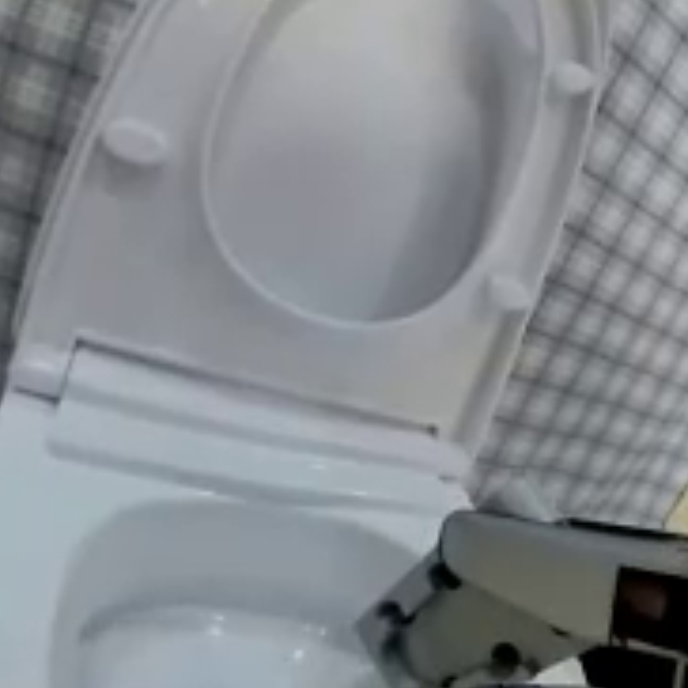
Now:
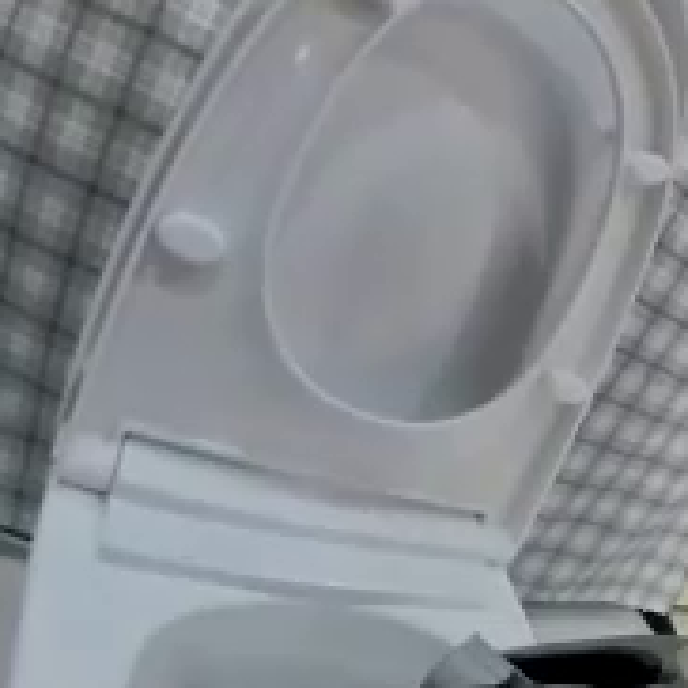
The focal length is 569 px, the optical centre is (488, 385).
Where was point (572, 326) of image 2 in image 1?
[509, 234]
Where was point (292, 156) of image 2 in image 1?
[228, 67]
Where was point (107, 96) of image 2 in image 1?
[61, 55]
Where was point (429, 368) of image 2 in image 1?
[372, 280]
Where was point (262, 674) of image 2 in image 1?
[216, 588]
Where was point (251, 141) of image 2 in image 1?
[189, 55]
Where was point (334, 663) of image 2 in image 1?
[290, 572]
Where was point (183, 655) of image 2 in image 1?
[134, 555]
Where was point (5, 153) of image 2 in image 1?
out of view
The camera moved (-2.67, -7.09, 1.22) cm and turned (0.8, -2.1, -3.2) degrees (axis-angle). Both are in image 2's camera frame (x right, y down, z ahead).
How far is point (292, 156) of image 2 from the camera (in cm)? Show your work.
In image 1: (228, 67)
Lens distortion: too large to triangulate
Depth ≈ 31.1 cm
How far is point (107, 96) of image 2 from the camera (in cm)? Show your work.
In image 1: (61, 55)
Lens distortion: too large to triangulate
Depth ≈ 46.0 cm
